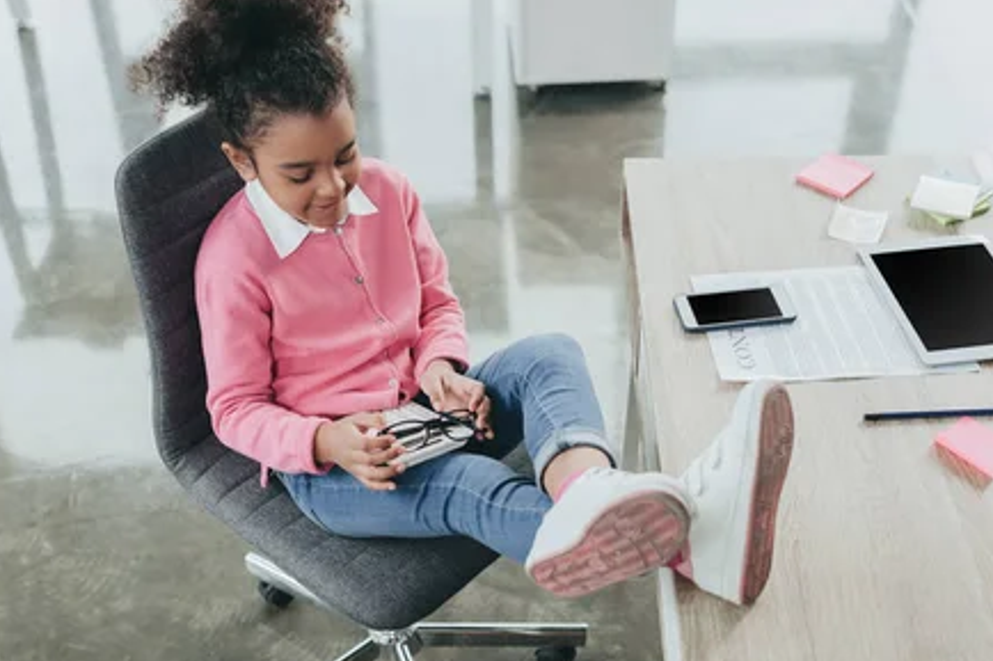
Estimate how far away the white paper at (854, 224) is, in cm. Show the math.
Opposite edges: (828, 221), (884, 231)
True size parallel to the image plane: about 7.8 cm
Size in the image = sqrt((884 - 828)^2 + (231 - 221)^2) = 57 px
Focal length: about 1220 px
Distance = focal length * true size / size in the image = 1220 * 7.8 / 57 = 166.9 cm
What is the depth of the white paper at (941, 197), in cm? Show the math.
Opposite edges: (912, 190), (978, 203)
True size parallel to the image plane: about 9.3 cm
Size in the image = sqrt((978 - 912)^2 + (203 - 190)^2) = 67 px
Distance = focal length * true size / size in the image = 1220 * 9.3 / 67 = 169.3 cm
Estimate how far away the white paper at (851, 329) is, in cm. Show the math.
Opposite edges: (719, 379), (974, 365)
True size parallel to the image plane: about 31.3 cm
Size in the image = sqrt((974 - 719)^2 + (379 - 365)^2) = 255 px
Distance = focal length * true size / size in the image = 1220 * 31.3 / 255 = 149.7 cm
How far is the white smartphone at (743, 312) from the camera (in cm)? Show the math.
Opposite edges: (678, 318), (791, 305)
True size parallel to the image plane: about 14.3 cm
Size in the image = sqrt((791 - 678)^2 + (318 - 305)^2) = 114 px
Distance = focal length * true size / size in the image = 1220 * 14.3 / 114 = 153.0 cm
